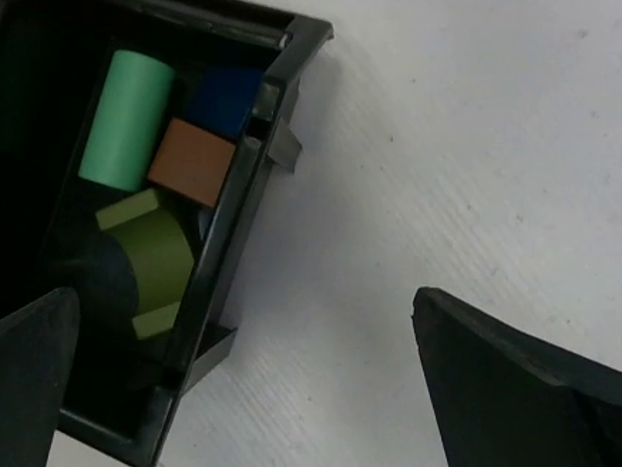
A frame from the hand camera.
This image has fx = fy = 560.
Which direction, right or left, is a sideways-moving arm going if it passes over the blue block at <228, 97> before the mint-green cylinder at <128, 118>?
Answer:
left
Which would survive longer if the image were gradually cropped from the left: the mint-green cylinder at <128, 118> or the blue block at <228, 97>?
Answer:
the blue block
